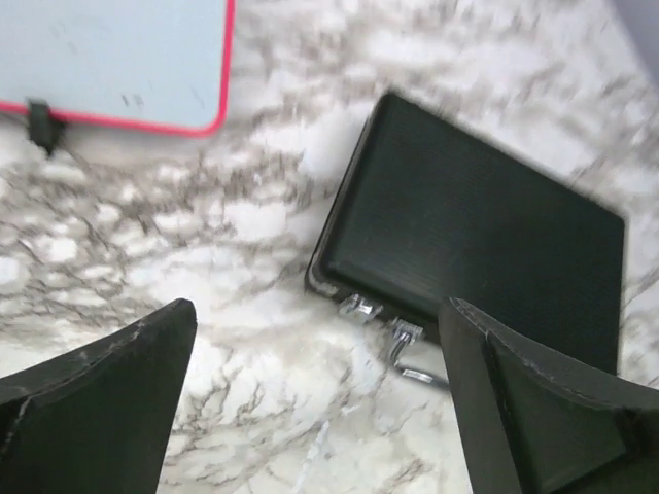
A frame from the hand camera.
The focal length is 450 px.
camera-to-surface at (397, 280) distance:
35.7 cm.
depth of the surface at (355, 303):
36.1 cm.
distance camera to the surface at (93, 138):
38.8 cm.
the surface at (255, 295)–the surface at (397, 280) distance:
12.2 cm.
